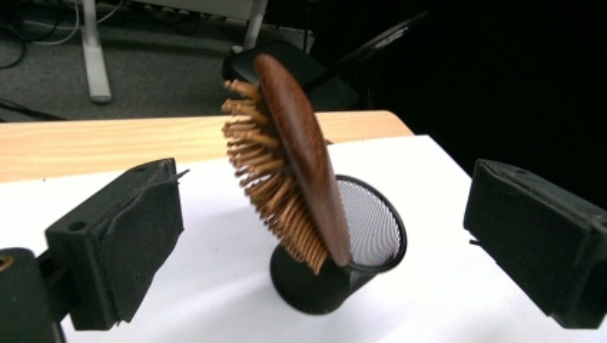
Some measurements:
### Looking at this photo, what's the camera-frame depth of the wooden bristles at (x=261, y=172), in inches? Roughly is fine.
Around 5 inches.

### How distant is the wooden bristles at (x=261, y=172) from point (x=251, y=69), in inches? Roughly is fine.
Around 36 inches.

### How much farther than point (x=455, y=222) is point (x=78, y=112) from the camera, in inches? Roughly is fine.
Around 26 inches.

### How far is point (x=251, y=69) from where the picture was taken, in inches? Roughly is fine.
Around 38 inches.

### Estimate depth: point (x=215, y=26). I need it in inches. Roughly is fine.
Around 77 inches.

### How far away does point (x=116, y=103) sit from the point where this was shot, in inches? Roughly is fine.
Around 48 inches.

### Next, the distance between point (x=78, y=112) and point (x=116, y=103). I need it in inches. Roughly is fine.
Around 5 inches.

